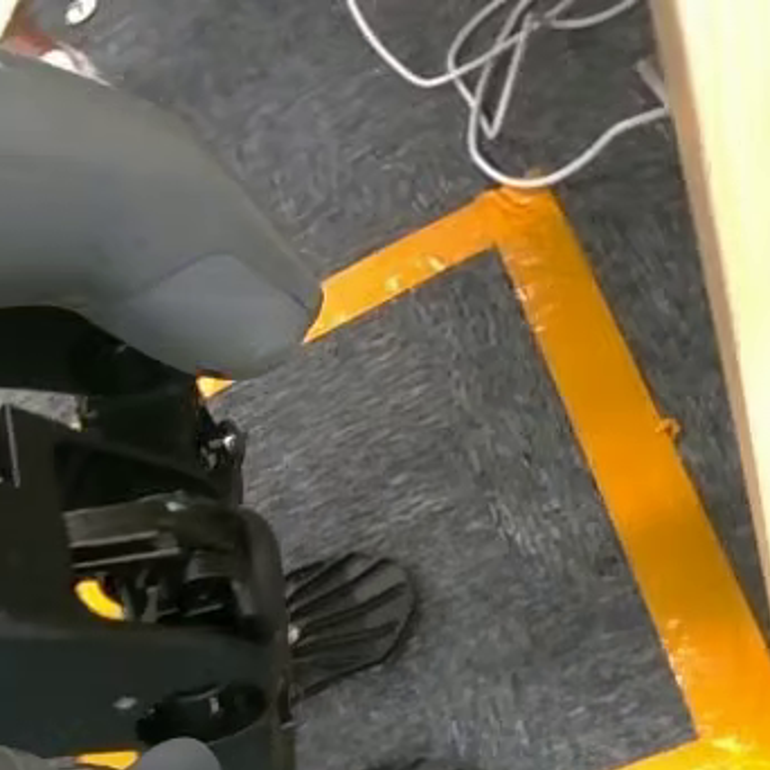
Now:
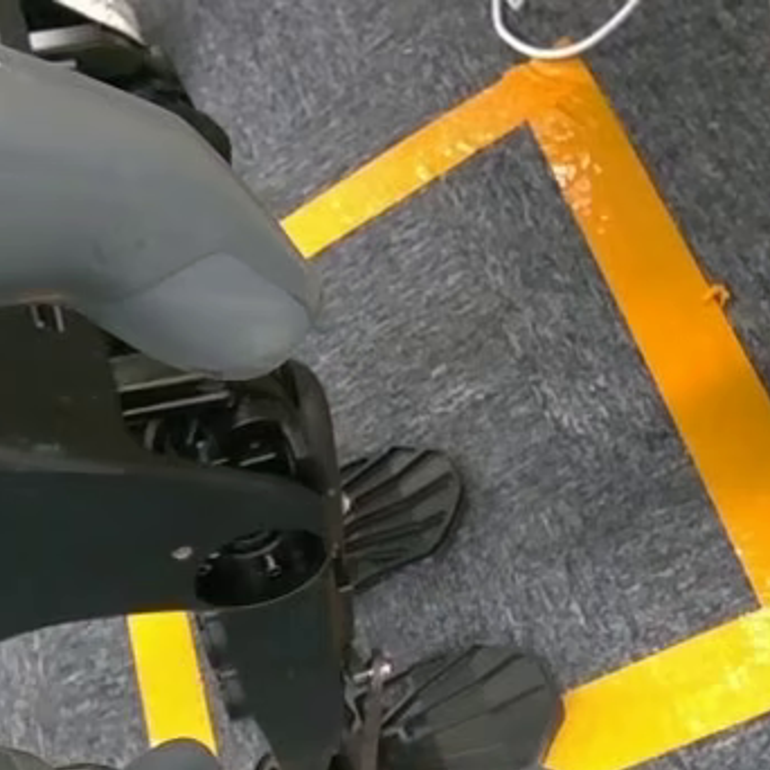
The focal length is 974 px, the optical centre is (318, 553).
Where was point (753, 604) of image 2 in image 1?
[691, 735]
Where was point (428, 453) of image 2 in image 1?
[384, 561]
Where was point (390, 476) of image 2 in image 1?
[345, 581]
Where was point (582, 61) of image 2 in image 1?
[550, 193]
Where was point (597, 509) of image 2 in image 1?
[545, 630]
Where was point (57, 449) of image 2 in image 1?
[1, 613]
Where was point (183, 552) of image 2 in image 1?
[125, 702]
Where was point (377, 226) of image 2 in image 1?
[346, 333]
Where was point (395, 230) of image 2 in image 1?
[363, 339]
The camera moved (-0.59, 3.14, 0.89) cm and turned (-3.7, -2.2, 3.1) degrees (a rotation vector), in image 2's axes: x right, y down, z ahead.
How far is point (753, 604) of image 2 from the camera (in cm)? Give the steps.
Same point in image 1: (691, 735)
Lens distortion: small
Without the rotation = (691, 735) rotated by (3.7, 2.2, -3.1) degrees = (739, 651)
Parallax in y = 651 - 604 = 47 px
Pixels from centre = 651 - 553 = 98 px
Depth = (focal length * move down - pixels from centre * move ahead) / parallax = (974 * 3.14 - 98 * 0.89) / 47 = (3058.36 - 87.22) / 47 = 2971.14 / 47 = 63.2 cm
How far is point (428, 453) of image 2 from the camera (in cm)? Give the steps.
Same point in image 1: (384, 561)
Lens distortion: small
Without the rotation = (384, 561) rotated by (3.7, 2.2, -3.1) degrees = (420, 493)
Parallax in y = 493 - 453 = 40 px
Pixels from centre = 493 - 553 = -60 px
Depth = (focal length * move down - pixels from centre * move ahead) / parallax = (974 * 3.14 - (-60) * 0.89) / 40 = (3058.36 - (-53.4)) / 40 = 3111.76 / 40 = 77.8 cm
